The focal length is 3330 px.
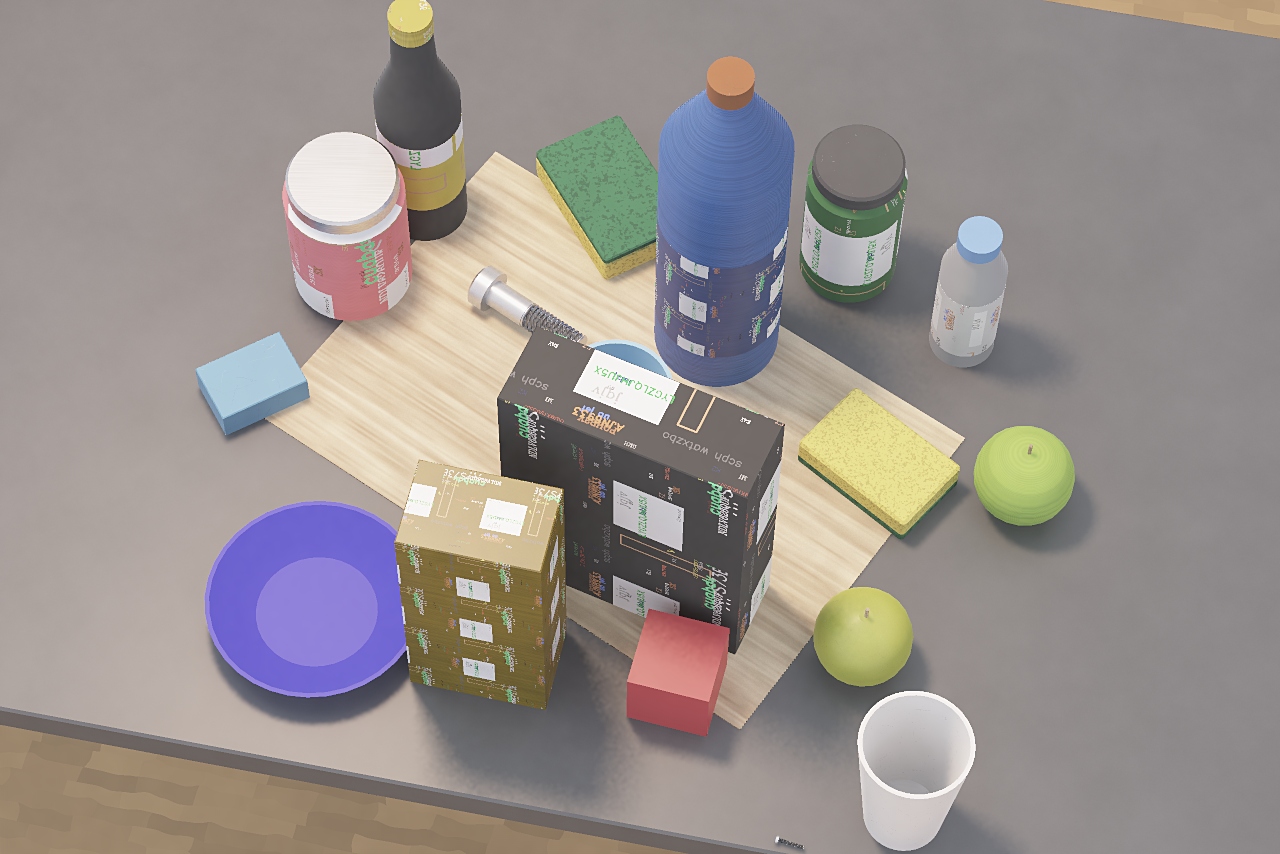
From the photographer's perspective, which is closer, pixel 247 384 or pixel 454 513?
pixel 454 513

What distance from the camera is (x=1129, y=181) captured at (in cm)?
242.7

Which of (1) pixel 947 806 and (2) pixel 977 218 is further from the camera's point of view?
(2) pixel 977 218

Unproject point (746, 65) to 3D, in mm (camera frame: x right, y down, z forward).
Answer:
(67, -227, 2092)

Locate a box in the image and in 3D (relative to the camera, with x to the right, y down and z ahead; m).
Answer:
(646, 481), at (0.004, 0.034, 2.080)

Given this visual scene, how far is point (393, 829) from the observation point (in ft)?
9.445

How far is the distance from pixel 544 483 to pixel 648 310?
26.1 centimetres

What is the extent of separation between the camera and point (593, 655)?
87.96 inches

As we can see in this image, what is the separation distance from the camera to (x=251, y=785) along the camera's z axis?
9.507ft

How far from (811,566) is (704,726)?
0.484 ft

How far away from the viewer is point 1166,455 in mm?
2314

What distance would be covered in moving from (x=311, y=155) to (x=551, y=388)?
1.010 ft

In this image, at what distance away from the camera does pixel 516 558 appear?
80.43 inches

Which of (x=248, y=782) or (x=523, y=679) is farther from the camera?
(x=248, y=782)

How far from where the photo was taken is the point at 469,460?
2.305m

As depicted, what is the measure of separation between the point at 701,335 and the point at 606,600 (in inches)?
7.61

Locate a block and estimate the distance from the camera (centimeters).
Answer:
(252, 383), 230.6 centimeters

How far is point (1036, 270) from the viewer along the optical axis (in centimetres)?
238.8

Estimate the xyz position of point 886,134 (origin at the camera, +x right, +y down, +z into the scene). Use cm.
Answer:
(16.9, -20.0, 228.3)
